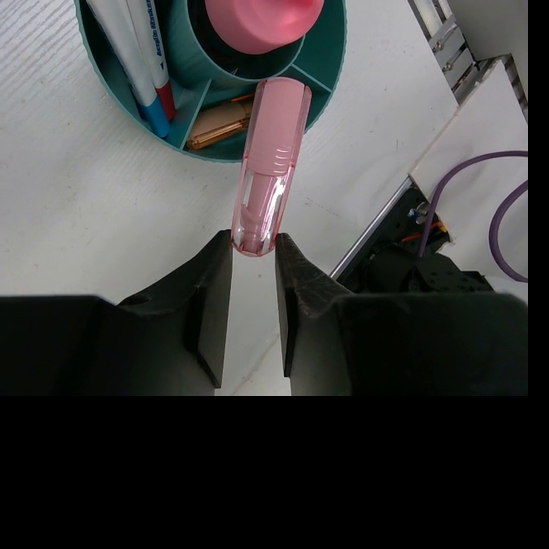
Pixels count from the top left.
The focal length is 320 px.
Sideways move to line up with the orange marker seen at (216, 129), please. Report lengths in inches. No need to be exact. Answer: left: 1 in
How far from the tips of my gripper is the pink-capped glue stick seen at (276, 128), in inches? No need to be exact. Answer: ~2 in
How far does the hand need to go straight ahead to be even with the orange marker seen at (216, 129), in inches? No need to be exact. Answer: ~4 in
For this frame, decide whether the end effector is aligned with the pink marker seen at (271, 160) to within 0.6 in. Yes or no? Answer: no
